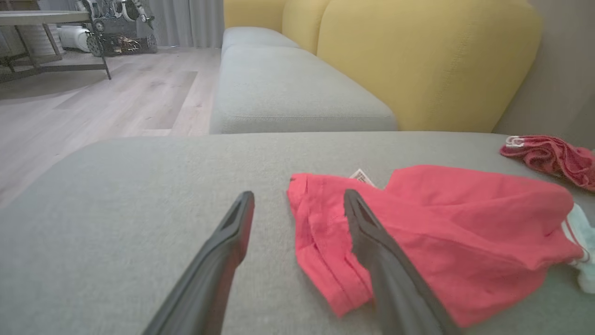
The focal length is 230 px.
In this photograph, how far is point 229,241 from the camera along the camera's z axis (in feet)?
0.258

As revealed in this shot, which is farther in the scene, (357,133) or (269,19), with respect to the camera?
(269,19)

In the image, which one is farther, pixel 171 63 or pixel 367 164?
pixel 171 63

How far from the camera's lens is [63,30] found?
2326 mm

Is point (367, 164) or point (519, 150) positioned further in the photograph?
point (519, 150)

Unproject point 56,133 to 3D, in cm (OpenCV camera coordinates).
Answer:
(-119.4, -21.7, 105.5)

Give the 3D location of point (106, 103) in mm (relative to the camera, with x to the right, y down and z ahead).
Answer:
(-1205, -466, 1374)

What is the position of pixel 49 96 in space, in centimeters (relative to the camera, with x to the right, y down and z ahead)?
(-164.2, -53.7, 139.9)

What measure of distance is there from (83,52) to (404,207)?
3.686 metres

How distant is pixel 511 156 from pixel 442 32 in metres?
0.390

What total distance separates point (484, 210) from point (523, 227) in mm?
48

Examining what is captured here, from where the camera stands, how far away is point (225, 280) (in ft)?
0.236

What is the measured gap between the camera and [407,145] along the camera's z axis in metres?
0.430

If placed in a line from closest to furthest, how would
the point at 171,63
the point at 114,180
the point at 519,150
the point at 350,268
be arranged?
1. the point at 350,268
2. the point at 114,180
3. the point at 519,150
4. the point at 171,63

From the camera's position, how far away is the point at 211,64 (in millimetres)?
2411

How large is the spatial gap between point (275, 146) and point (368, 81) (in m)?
0.708

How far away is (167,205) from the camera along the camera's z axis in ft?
0.846

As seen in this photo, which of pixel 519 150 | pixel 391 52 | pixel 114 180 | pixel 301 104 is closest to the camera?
pixel 114 180

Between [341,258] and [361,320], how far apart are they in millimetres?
51

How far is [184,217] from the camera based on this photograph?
0.245 m

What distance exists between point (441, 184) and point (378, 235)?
21.3cm

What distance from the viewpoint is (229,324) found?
6.61 inches

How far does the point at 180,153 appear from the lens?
1.158 ft
